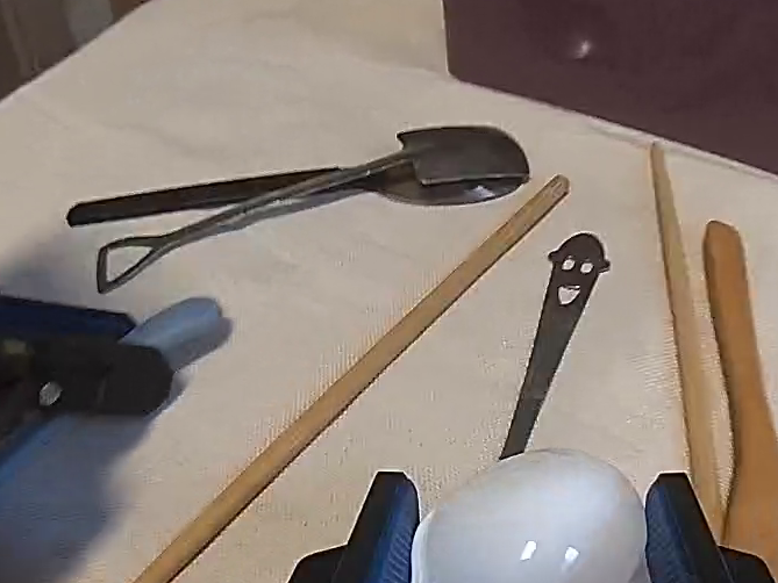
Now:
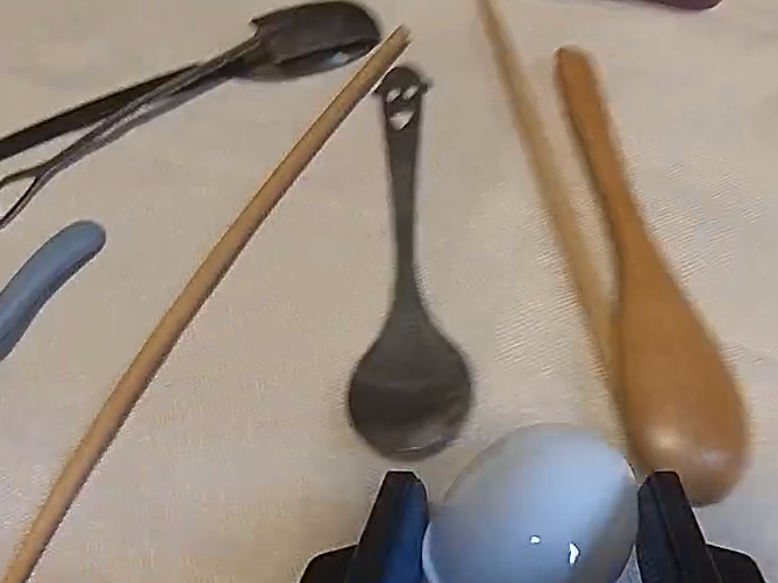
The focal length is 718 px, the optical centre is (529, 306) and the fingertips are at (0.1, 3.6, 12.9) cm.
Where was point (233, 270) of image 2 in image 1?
[359, 400]
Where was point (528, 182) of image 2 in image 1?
[663, 356]
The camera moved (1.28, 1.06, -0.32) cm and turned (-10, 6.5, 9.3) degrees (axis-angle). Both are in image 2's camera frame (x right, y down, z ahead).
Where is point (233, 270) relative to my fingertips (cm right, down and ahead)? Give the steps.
Same point in image 1: (359, 400)
Lens distortion: too large to triangulate
Depth by eye ≈ 18.2 cm
Right of the camera ≈ -8.0 cm
Down from the camera ≈ -1.0 cm
From the fingertips = (right, down, depth) - fingertips = (-8.0, -1.0, 18.2) - (0.1, 3.6, 12.9) = (-8.1, -4.6, 5.3) cm
Between the fingers? no
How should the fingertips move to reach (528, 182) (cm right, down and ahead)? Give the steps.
Same point in image 1: (663, 356)
Lens distortion: small
Without the rotation = (663, 356) rotated by (10, -6.5, -9.3) degrees = (577, 215)
Parallax in x = 577 - 528 = 49 px
Pixels from centre = 577 - 529 = 48 px
Depth = (focal length × move right - pixels from centre × move ahead) / parallax = (718 × 1.28 - 48 × (-0.32)) / 49 = (919.04 - (-15.36)) / 49 = 934.4 / 49 = 19.1 cm
Right of the camera = (x - centre x) × depth / focal length = (528 - 529) × 19.1 / 718 = 0.0 cm
Down from the camera = (y - centre y) × depth / focal length = (182 - 306) × 19.1 / 718 = -3.3 cm
From the fingertips = (right, down, depth) - fingertips = (0.0, -3.3, 19.1) - (0.1, 3.6, 12.9) = (-0.1, -6.9, 6.2) cm
Between the fingers? no
